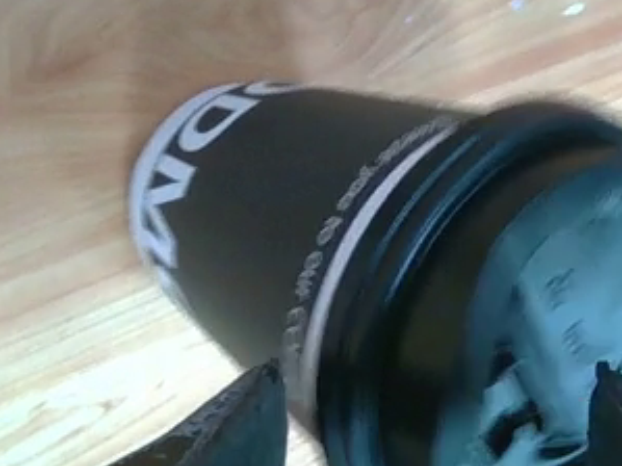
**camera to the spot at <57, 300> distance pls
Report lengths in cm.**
23.6 centimetres, roughly.

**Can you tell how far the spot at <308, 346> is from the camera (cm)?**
Estimated at 14.9 centimetres.

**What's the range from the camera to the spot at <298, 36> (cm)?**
The camera is 24.3 centimetres from the spot at <298, 36>.

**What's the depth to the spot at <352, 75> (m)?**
Looks like 0.256 metres.

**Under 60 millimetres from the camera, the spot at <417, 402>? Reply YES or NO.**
NO

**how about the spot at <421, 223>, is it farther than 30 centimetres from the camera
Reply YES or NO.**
NO

